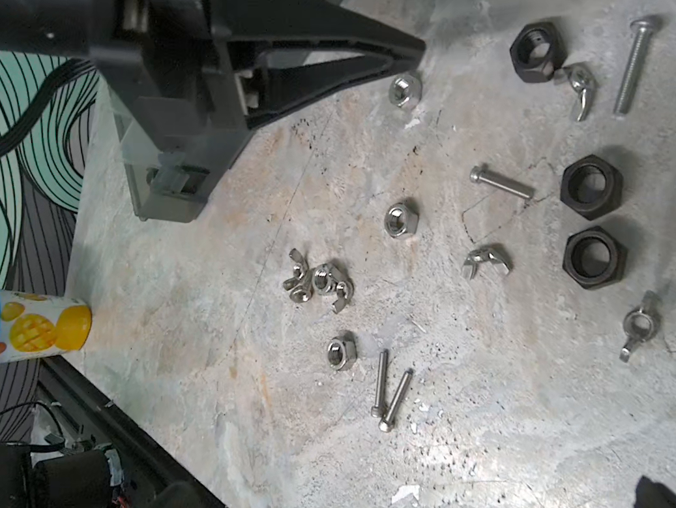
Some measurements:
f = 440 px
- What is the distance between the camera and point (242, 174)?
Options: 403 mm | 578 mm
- 403 mm
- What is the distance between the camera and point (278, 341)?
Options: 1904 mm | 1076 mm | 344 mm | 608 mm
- 344 mm
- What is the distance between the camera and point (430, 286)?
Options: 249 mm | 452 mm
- 249 mm
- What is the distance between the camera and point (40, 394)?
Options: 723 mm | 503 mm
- 723 mm
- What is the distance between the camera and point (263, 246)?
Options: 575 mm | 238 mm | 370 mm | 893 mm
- 370 mm
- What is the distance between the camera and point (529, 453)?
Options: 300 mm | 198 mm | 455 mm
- 198 mm
